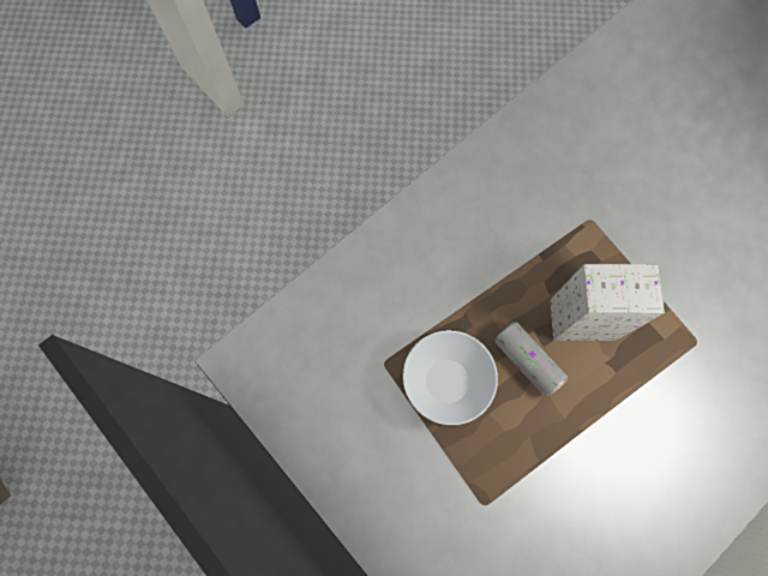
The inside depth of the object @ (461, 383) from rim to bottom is 0.053 m.
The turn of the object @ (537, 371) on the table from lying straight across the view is 50 degrees.
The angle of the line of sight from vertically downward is 17 degrees.
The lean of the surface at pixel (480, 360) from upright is 36 degrees.
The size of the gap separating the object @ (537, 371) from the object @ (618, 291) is 0.037 m.
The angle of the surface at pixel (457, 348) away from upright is 39 degrees.
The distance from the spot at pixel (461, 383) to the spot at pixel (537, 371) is 0.133 m.
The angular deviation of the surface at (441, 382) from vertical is 90 degrees.
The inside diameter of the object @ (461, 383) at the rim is 0.155 m.
